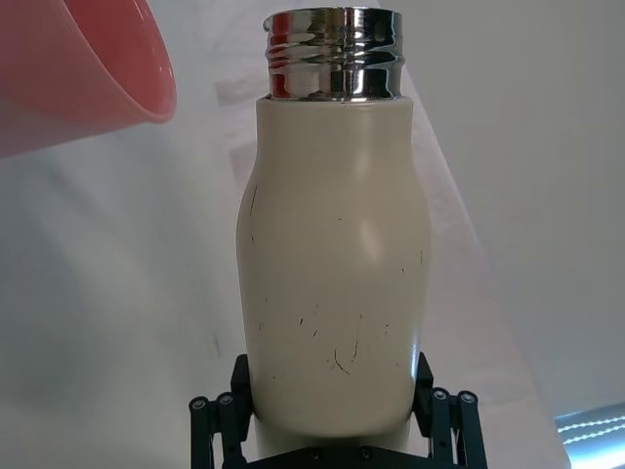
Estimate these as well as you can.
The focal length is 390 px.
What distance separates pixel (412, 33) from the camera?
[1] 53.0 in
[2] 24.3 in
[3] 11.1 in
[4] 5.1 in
2
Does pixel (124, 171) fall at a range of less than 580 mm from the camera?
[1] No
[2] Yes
2
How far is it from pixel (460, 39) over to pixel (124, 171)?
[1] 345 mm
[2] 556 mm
2
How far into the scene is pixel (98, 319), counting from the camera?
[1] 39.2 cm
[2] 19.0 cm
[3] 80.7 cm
2
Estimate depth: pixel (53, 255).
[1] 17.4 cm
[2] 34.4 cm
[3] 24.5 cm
1
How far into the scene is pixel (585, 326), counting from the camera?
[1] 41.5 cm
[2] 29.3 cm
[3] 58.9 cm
3
